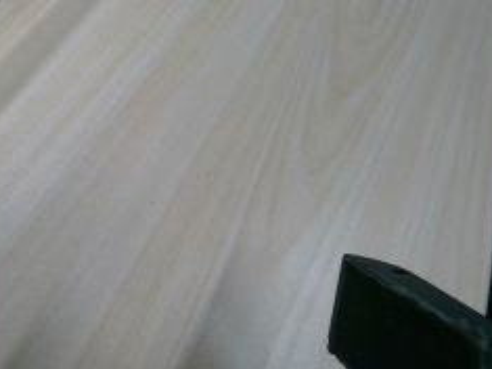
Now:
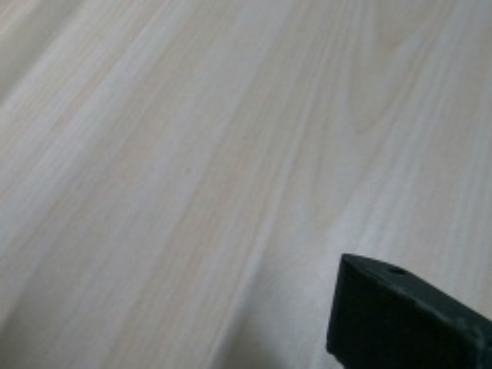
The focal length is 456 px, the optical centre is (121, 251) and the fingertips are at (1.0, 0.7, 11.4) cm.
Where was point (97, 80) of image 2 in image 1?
[72, 116]
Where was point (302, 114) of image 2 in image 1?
[260, 154]
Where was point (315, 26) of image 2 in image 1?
[275, 73]
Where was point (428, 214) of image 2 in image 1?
[370, 250]
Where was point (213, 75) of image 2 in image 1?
[181, 115]
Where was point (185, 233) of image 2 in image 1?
[147, 261]
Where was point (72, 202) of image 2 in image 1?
[44, 229]
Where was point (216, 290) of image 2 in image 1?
[174, 314]
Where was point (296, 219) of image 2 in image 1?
[250, 251]
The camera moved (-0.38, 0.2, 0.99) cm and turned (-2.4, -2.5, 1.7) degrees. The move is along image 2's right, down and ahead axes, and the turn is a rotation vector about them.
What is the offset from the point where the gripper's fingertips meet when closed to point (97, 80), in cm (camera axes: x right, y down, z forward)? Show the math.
In image 1: (72, 116)
Lens distortion: small
With the camera's turn undone = (72, 116) rotated by (2.4, 2.5, -1.7) degrees = (87, 97)
Shift in y = 97 - 80 = 17 px
Pixels from centre = 97 - 251 = -154 px
Depth = (focal length × move down - pixels from centre × move ahead) / shift = (456 × 0.2 - (-154) × 0.99) / 17 = (91.2 - (-152.46)) / 17 = 243.66 / 17 = 14.3 cm
Right of the camera = (x - centre x) × depth / focal length = (97 - 121) × 14.3 / 456 = -0.8 cm
Down from the camera = (y - centre y) × depth / focal length = (80 - 251) × 14.3 / 456 = -5.4 cm
From the fingertips = (right, down, depth) - fingertips = (-0.8, -5.4, 14.3) - (1.0, 0.7, 11.4) = (-1.8, -6.1, 2.9) cm
Between the fingers? no
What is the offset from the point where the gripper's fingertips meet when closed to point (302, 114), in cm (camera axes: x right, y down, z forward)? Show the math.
In image 1: (260, 154)
Lens distortion: small
With the camera's turn undone = (260, 154) rotated by (2.4, 2.5, -1.7) degrees = (280, 128)
Shift in x = 280 - 302 = -22 px
Pixels from centre = 280 - 121 = 159 px
Depth = (focal length × move right - pixels from centre × move ahead) / shift = (456 × (-0.38) - 159 × 0.99) / (-22) = (-173.28 - 157.41) / (-22) = -330.69 / (-22) = 15.0 cm
Right of the camera = (x - centre x) × depth / focal length = (302 - 121) × 15.0 / 456 = 6.0 cm
Down from the camera = (y - centre y) × depth / focal length = (114 - 251) × 15.0 / 456 = -4.5 cm
From the fingertips = (right, down, depth) - fingertips = (6.0, -4.5, 15.0) - (1.0, 0.7, 11.4) = (5.0, -5.2, 3.6) cm
Between the fingers? no
